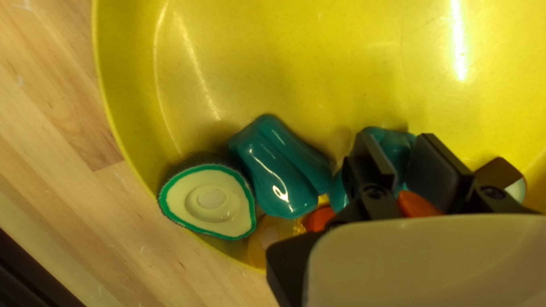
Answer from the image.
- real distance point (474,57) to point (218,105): 12.8 centimetres
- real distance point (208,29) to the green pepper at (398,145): 10.8 centimetres
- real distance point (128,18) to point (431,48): 13.9 centimetres
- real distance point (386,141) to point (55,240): 24.2 centimetres
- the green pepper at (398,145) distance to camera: 15.0 centimetres
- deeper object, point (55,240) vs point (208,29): point (55,240)
